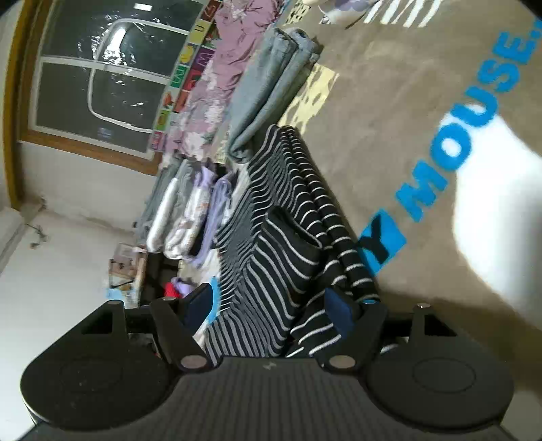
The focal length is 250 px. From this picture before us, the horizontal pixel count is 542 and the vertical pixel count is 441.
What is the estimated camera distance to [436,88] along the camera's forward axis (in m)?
0.120

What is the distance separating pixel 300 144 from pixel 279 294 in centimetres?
18.5

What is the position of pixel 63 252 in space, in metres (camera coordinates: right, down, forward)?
(-1.801, 0.207, 1.683)

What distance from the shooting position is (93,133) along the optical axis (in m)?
1.554

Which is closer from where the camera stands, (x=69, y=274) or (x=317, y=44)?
(x=317, y=44)

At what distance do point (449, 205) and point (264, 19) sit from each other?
1283mm

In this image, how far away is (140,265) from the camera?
1.333 m

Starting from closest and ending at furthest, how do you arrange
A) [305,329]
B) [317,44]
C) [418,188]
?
1. [418,188]
2. [305,329]
3. [317,44]

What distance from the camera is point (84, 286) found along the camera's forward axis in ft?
5.294

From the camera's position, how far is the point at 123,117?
1.511 metres

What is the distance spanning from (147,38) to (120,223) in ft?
5.463

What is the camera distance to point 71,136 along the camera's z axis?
1.519 meters

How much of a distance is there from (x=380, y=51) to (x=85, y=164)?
89.10 inches

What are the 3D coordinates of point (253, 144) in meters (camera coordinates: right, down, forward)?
(-0.025, -0.146, 0.415)

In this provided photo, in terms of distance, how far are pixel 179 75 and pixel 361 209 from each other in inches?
66.76

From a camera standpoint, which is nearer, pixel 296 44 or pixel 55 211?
pixel 296 44

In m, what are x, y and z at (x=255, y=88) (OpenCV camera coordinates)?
(-0.021, -0.232, 0.370)

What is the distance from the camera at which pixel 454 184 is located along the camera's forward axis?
106 millimetres

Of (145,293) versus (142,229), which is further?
(145,293)

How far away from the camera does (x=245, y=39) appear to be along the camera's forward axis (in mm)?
1040

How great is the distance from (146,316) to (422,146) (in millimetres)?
170

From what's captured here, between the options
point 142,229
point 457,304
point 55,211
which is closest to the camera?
point 457,304

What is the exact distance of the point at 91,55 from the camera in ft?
3.741
